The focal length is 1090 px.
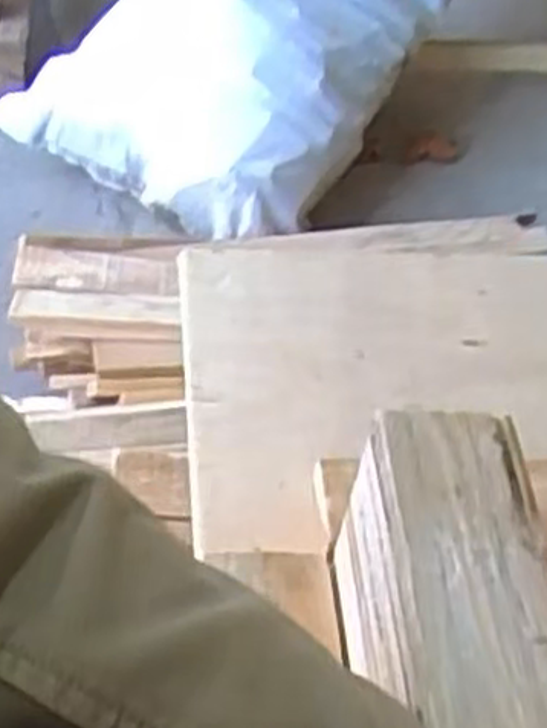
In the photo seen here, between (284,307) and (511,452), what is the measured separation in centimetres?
22.9

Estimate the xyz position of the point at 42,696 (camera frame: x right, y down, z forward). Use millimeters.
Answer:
(-52, 75, 244)

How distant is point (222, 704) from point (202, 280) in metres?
0.42

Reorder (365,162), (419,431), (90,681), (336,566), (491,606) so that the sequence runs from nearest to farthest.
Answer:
(90,681), (491,606), (419,431), (336,566), (365,162)

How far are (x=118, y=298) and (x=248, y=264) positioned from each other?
55.2 centimetres

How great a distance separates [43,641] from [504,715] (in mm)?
179

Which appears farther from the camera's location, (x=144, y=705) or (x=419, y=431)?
(x=419, y=431)

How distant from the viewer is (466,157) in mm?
1900

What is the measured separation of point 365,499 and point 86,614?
0.710 feet

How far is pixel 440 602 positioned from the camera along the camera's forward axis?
1.264ft

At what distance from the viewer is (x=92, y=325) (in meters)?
1.16

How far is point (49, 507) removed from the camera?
0.27 meters

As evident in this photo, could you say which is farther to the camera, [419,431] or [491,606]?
[419,431]

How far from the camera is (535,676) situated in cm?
37.3

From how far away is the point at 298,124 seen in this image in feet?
4.94

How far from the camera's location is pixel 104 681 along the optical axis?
24.6 centimetres

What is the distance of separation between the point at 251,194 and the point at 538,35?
76.9cm

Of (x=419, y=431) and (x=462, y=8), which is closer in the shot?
(x=419, y=431)

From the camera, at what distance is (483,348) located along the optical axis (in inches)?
25.09

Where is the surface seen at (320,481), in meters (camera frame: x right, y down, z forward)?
(0.023, 0.058, 0.542)

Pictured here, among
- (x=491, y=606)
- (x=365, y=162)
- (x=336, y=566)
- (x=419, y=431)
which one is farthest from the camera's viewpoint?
(x=365, y=162)

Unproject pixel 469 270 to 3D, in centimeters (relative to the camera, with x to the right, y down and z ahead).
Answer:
(12.1, -5.8, 68.0)

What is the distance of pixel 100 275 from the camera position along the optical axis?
49.23 inches
